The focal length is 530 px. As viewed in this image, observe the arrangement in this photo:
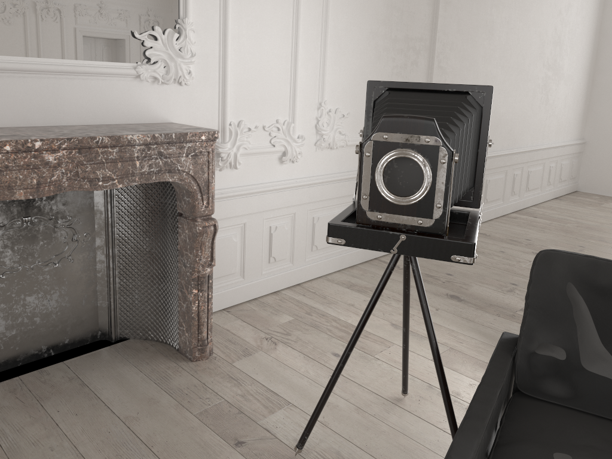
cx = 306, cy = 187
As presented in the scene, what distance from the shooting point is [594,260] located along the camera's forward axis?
1.80 metres

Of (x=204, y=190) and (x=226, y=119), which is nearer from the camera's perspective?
(x=204, y=190)

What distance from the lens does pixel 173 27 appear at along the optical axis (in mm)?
2910

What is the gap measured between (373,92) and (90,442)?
1870 mm

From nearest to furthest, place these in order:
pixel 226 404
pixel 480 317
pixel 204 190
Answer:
pixel 226 404, pixel 204 190, pixel 480 317

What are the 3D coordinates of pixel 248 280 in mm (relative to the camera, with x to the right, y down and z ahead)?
(-395, 639, 3618)

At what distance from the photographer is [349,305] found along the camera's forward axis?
3.65 m

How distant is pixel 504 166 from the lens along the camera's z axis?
6.21 meters

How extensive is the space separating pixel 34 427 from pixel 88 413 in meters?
0.22

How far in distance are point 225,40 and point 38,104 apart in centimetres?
112

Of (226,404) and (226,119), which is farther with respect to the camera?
(226,119)

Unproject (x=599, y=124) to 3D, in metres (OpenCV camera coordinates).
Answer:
(4.43, -0.95, 7.97)

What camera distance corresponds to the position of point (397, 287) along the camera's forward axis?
4.02 metres

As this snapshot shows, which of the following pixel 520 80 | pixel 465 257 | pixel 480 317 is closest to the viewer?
pixel 465 257

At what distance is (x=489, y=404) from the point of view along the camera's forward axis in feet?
5.16

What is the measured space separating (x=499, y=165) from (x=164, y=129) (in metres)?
4.57

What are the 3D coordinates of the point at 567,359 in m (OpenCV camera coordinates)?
(0.87, 0.57, 1.75)

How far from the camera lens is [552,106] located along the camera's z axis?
7.01 meters

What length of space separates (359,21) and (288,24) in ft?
2.43

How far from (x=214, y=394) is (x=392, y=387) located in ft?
2.94

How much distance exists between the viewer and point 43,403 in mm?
2430

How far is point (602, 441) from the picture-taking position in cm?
156
